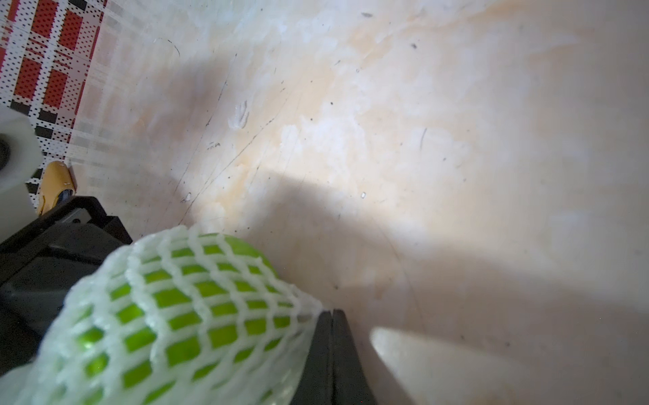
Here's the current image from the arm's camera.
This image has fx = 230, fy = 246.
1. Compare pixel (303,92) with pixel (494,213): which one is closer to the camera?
pixel (494,213)
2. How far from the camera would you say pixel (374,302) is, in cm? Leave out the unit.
9.5
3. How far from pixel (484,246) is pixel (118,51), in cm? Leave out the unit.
52.3
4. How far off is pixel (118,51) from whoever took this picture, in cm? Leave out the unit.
35.4
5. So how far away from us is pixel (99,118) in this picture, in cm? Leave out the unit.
35.4
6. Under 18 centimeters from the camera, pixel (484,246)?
yes
